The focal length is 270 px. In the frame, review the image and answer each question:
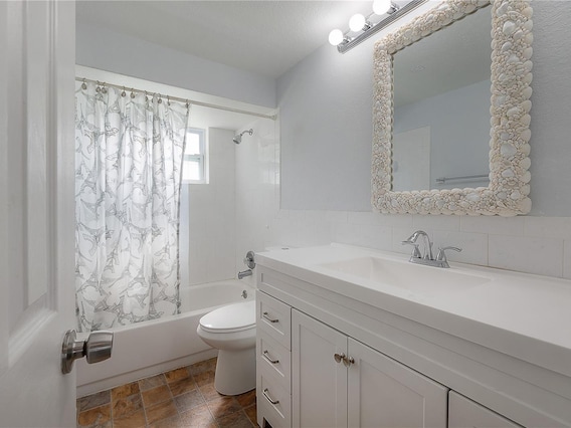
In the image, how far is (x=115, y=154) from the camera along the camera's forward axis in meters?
1.87

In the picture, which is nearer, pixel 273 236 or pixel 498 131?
pixel 498 131

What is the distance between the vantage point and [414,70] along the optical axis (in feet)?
4.28

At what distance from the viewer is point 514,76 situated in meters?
0.93

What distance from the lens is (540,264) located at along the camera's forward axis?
2.99 ft

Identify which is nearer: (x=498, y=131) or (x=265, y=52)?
(x=498, y=131)

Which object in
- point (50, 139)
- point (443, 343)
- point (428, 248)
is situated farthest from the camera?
point (428, 248)

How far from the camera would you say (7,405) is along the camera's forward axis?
0.25m

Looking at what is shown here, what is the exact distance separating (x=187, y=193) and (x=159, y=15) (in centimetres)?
162

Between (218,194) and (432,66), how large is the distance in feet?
7.89

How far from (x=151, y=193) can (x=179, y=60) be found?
0.97 meters

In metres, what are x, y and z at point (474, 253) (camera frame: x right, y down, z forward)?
(0.76, 0.16, 1.07)

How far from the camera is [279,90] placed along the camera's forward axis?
2.30m

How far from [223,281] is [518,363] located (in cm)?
283

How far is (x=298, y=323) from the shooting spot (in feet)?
3.68

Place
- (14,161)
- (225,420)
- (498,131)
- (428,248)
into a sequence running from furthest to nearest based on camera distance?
1. (225,420)
2. (428,248)
3. (498,131)
4. (14,161)

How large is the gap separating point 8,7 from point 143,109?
1953 mm

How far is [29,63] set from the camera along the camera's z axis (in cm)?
32

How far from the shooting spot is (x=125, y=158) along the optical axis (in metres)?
1.92

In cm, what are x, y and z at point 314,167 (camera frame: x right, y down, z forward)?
(20, -33, 192)

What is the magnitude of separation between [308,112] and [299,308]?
1.43m

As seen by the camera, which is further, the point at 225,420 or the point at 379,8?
the point at 225,420

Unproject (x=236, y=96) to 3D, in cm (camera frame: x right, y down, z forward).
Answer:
(-39, -94, 217)
